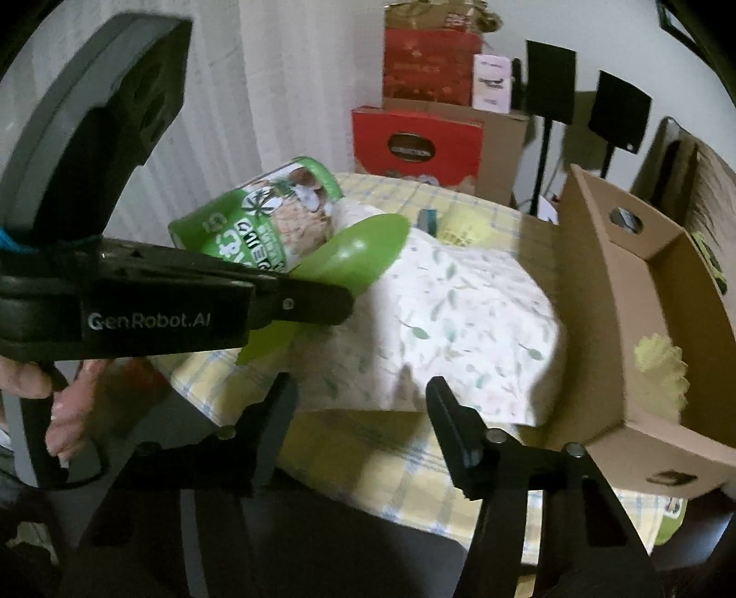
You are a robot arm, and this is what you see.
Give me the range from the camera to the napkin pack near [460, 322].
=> 0.158 metres
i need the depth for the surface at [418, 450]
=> 0.160 metres
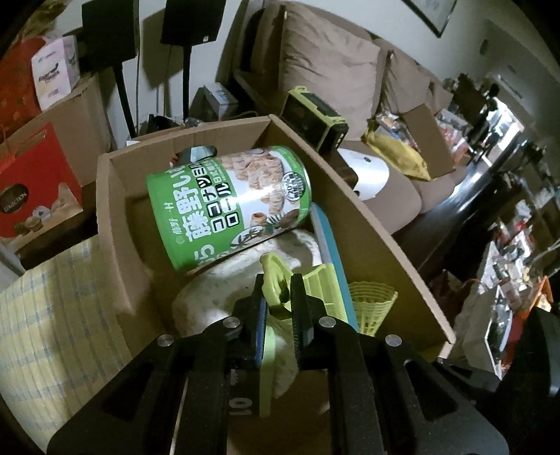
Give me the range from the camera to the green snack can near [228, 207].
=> 0.168 metres
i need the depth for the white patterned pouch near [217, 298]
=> 0.165 metres
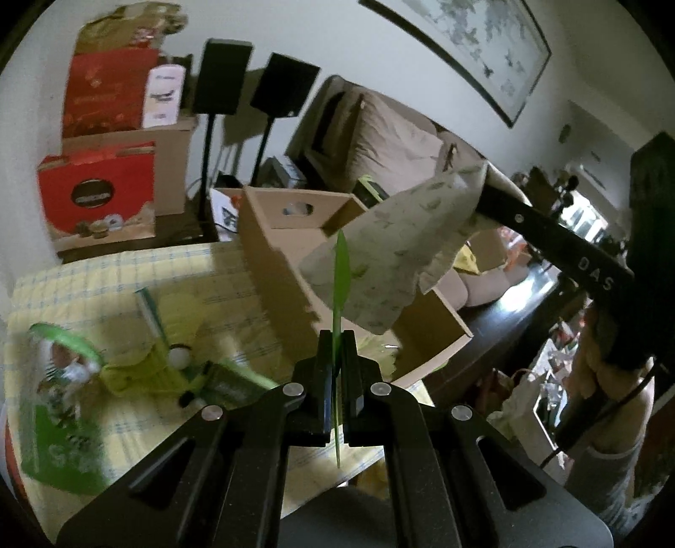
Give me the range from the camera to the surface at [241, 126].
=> 0.903 metres
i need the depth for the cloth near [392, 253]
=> 0.153 metres
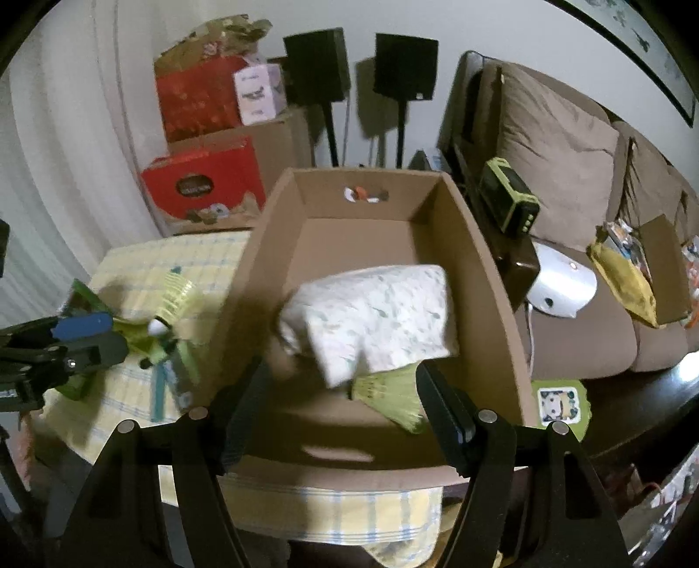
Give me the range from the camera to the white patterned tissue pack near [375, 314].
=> 0.205 metres
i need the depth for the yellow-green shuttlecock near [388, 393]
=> 0.213 metres
